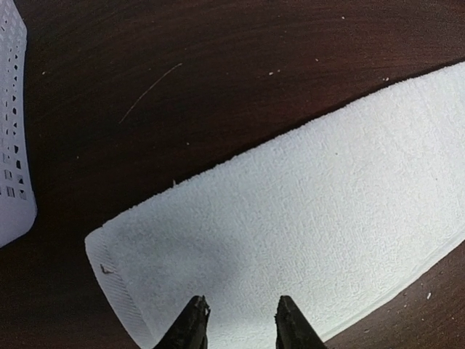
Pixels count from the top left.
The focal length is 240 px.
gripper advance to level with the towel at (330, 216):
2in.
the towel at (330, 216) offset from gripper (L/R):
2in right.
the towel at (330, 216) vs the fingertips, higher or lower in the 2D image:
Higher.
